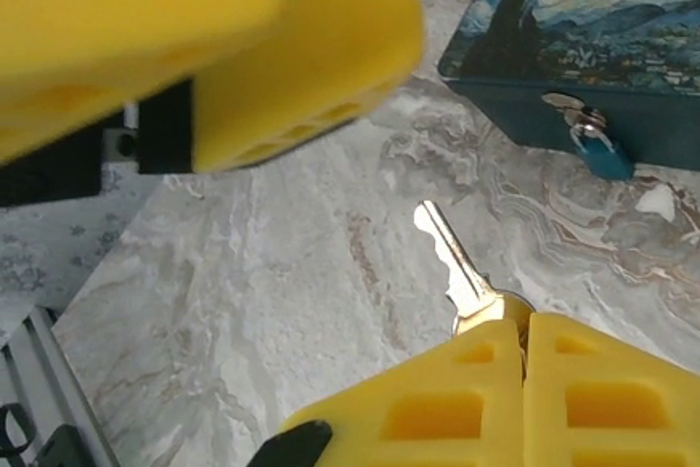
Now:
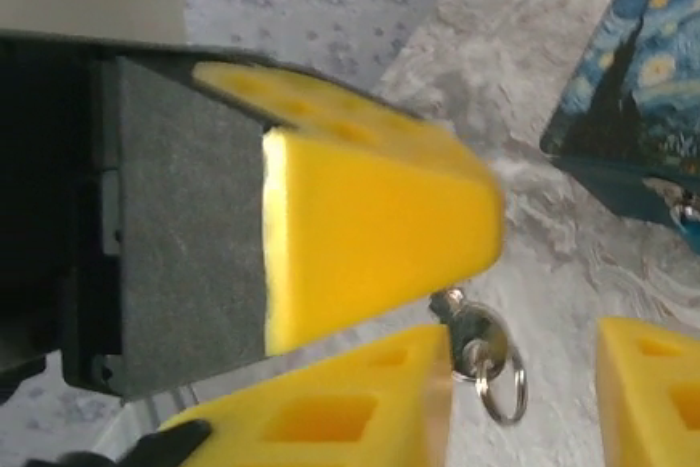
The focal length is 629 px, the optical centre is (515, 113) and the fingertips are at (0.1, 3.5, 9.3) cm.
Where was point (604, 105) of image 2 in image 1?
[504, 25]
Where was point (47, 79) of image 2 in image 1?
out of view
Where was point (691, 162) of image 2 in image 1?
[590, 74]
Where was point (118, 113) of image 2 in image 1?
out of view
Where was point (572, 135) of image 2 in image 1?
[471, 56]
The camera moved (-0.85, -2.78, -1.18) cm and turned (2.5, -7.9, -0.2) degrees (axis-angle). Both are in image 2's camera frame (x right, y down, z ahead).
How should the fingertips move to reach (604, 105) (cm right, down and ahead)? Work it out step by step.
Same point in image 1: (504, 25)
Lens distortion: small
Without the rotation = (504, 25) rotated by (-2.5, 7.9, 0.2) degrees = (591, 52)
Disparity in y = 52 - 105 = -53 px
Pixels from centre = 52 - 113 = -61 px
Depth = (focal length * move down - pixels from centre * move ahead) / disparity = (629 * (-2.78) - (-61) * (-1.18)) / (-53) = (-1748.62 - 71.98) / (-53) = -1820.6 / (-53) = 34.4 cm
Right of the camera = (x - centre x) * depth / focal length = (604 - 515) * 34.4 / 629 = 4.9 cm
Down from the camera = (y - centre y) * depth / focal length = (105 - 113) * 34.4 / 629 = -0.4 cm
Offset = (right, down, depth) - fingertips = (4.9, -0.4, 34.4) - (0.1, 3.5, 9.3) = (4.8, -3.9, 25.1) cm
Between the fingers? no
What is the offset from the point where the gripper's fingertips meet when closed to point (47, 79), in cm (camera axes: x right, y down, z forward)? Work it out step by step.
Same point in image 1: out of view, so can't triangulate
Depth by eye: about 11.1 cm
Right of the camera = (x - centre x) * depth / focal length = (47 - 515) * 11.1 / 629 = -8.3 cm
Down from the camera = (y - centre y) * depth / focal length = (79 - 113) * 11.1 / 629 = -0.6 cm
Offset = (right, down, depth) - fingertips = (-8.3, -0.6, 11.1) - (0.1, 3.5, 9.3) = (-8.4, -4.1, 1.8) cm
Between the fingers? no
